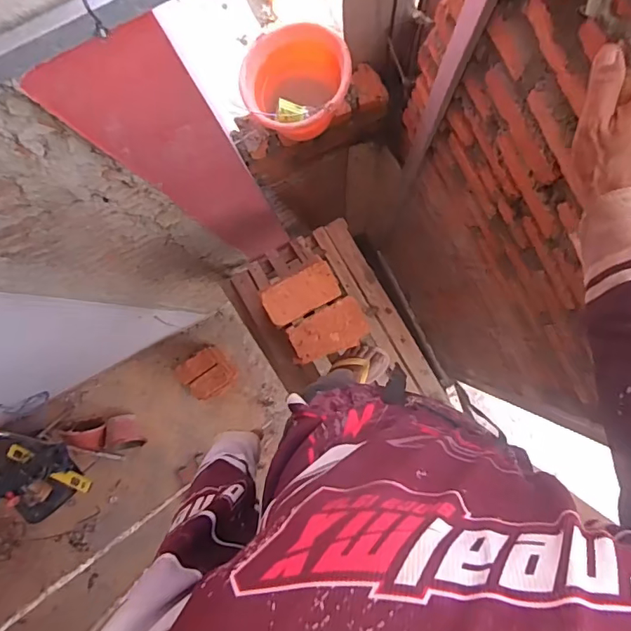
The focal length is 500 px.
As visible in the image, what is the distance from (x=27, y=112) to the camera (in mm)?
728

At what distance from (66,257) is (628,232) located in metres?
1.265

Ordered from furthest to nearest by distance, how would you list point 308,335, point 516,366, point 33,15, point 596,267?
point 516,366 → point 308,335 → point 33,15 → point 596,267

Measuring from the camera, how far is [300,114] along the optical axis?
1.250 meters

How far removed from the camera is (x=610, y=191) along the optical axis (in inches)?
16.86

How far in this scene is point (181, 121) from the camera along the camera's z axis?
870 mm

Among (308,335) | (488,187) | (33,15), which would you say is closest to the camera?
(33,15)

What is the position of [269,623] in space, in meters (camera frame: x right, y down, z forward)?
(-0.020, 0.135, 0.214)

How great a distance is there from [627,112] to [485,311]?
1199mm

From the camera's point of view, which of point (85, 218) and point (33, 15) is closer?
point (33, 15)

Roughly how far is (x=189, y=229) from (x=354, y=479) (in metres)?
1.320

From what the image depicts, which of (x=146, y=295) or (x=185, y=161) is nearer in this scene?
(x=185, y=161)

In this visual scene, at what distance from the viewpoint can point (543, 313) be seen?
105.9 cm

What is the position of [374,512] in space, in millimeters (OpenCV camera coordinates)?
(32, 108, 269)

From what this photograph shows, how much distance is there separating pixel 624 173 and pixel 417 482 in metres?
0.316

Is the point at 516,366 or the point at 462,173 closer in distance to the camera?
the point at 462,173

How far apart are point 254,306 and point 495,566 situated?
1391 millimetres

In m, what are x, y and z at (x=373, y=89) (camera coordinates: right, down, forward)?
(0.154, -0.591, 1.335)

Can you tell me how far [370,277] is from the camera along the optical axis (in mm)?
1539

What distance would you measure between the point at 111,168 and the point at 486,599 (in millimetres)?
975

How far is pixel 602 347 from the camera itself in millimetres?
437

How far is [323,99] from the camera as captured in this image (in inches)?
51.05

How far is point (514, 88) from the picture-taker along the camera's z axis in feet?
2.467
